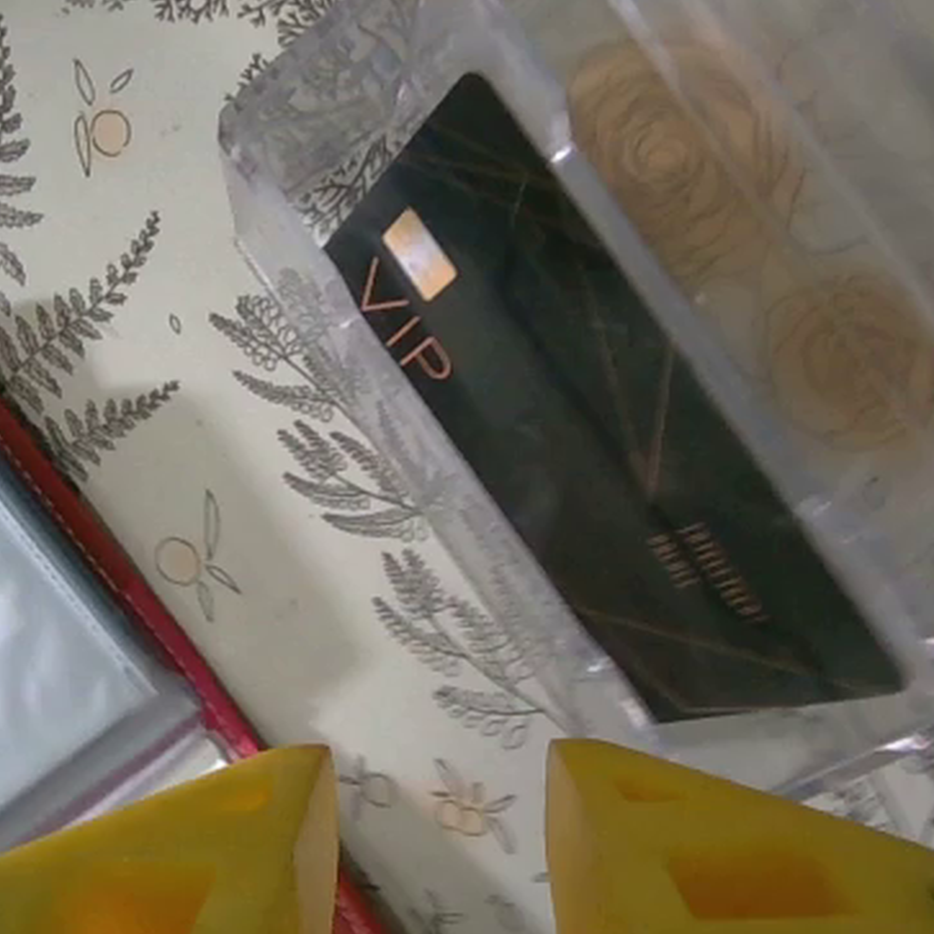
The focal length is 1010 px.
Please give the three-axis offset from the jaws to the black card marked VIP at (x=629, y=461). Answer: That's 0.9 inches right, 0.6 inches up and 1.4 inches forward.
